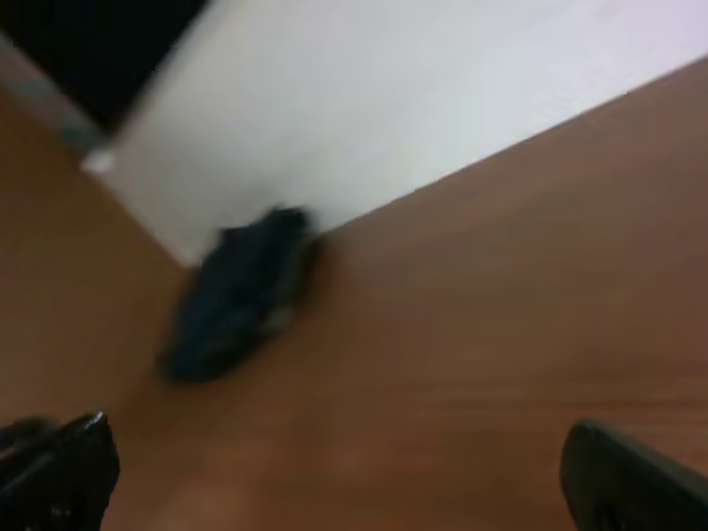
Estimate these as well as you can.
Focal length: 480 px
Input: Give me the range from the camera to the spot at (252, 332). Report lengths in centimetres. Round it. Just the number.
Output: 66
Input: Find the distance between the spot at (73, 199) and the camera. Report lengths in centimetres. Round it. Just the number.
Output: 93
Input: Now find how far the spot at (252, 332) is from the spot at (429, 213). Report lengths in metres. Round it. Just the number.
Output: 0.29
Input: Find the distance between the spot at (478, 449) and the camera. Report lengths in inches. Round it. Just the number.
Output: 12
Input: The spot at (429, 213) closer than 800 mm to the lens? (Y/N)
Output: Y
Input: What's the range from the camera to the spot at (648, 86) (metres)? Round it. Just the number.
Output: 0.50
